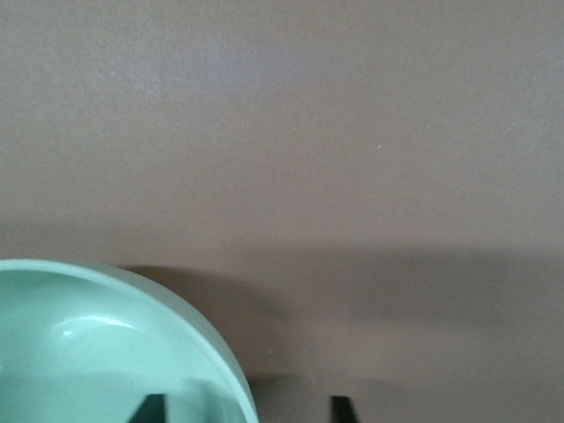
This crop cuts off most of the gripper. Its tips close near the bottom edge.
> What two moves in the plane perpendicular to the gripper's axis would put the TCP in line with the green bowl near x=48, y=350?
left by 8.4 centimeters and up by 2.2 centimeters
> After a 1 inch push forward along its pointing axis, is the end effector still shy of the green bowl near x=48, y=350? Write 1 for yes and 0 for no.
0
